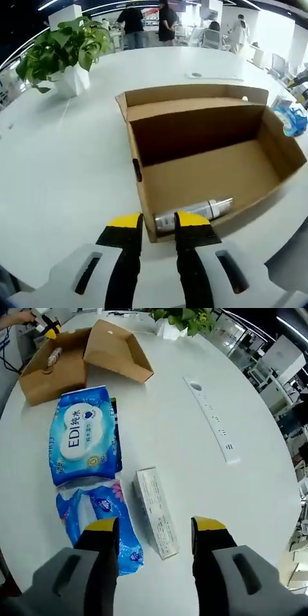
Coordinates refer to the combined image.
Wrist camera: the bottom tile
The camera depth at the box @ 55,369 is sixteen centimetres.
From the lens, the small white carton @ 156,510 is about fifteen centimetres away.
From where the picture was taken, the white power strip @ 212,417 is about thirty-three centimetres away.
The blue EDI wipes pack @ 84,436 lies at roughly eighteen centimetres from the camera.
The distance from the camera to the point at 175,394 exceeds that to the point at 149,575 by fifteen centimetres.
